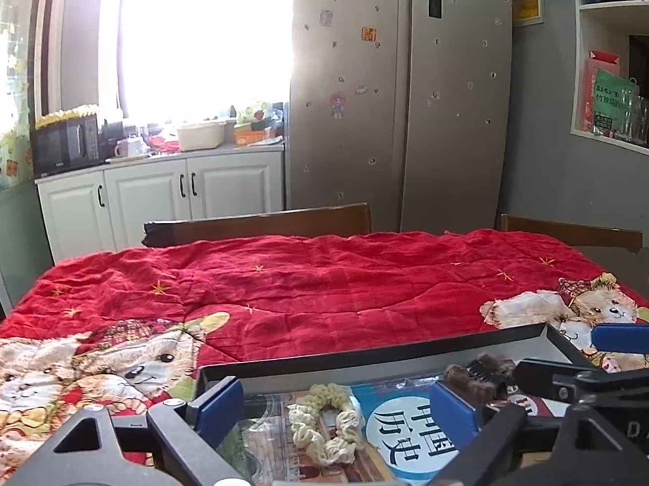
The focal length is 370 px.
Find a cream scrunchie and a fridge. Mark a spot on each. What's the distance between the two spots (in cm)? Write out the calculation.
Cream scrunchie: at (340, 449), depth ≈ 21.6 cm
Fridge: at (397, 116), depth ≈ 125.6 cm
Gap in the image plane ≈ 79.9 cm
Depth gap = 125.6 − 21.6 = 104.0 cm
Total distance = √(gap in the image plane² + depth gap²) = √(79.9² + 104.0²) = 131.1 cm
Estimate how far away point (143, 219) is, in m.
1.594
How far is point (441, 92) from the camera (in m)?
1.229
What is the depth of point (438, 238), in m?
0.612
